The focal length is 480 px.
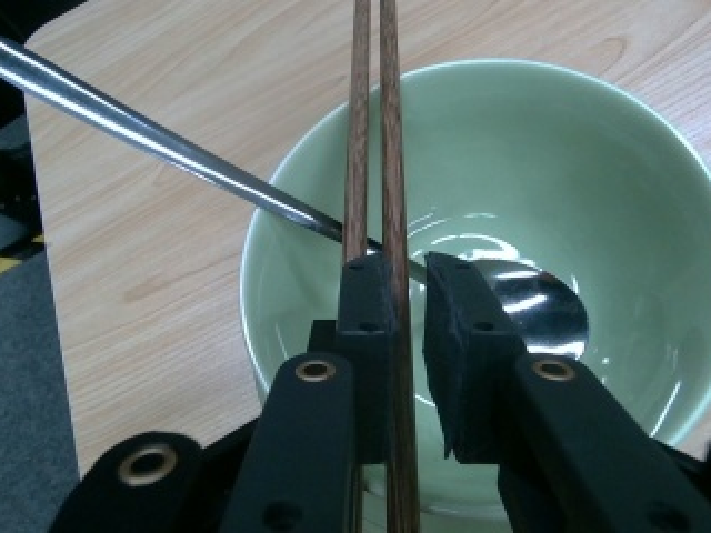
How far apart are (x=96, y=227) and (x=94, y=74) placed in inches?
4.50

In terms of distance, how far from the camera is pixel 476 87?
0.478 ft

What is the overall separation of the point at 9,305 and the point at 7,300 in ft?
0.050

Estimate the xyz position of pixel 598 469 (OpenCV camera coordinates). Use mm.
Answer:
(26, 22, 51)

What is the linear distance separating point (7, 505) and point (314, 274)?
3.539 ft

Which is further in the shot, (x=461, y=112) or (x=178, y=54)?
(x=178, y=54)

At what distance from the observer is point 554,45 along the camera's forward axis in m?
0.224

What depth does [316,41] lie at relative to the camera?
0.860ft

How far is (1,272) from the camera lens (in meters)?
1.138

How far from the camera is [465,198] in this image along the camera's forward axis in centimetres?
17.5

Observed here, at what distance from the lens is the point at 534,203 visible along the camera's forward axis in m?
0.166

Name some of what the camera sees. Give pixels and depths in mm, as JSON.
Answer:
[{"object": "pale green bowl", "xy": [598, 189], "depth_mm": 146}, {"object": "metal spoon", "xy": [154, 138], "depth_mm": 127}]

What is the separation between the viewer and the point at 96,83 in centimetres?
29.3

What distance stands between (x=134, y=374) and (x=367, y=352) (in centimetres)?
17.0

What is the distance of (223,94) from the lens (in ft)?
0.863

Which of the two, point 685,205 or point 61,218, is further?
point 61,218

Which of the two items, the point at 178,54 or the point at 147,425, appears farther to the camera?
the point at 178,54

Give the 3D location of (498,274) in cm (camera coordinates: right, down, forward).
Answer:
(4.5, 0.2, 15.1)
